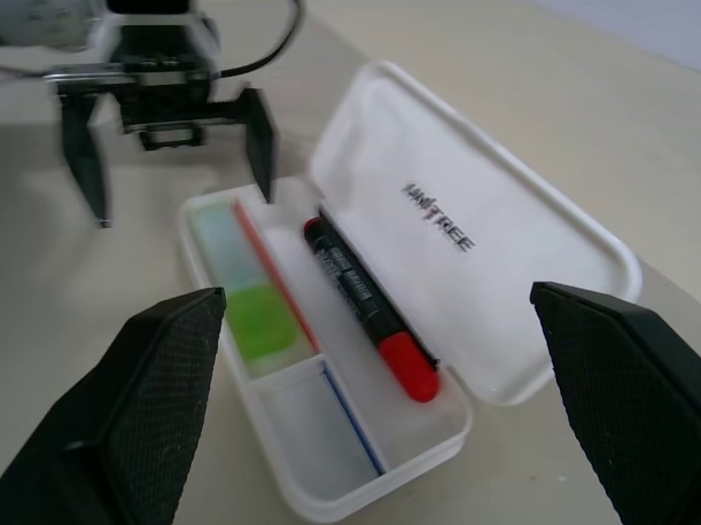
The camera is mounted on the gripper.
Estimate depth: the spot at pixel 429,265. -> 22.3 cm
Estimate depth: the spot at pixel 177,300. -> 8.6 cm
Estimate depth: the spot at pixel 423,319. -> 22.2 cm
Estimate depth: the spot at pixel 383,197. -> 25.0 cm
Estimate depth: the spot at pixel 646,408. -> 6.5 cm
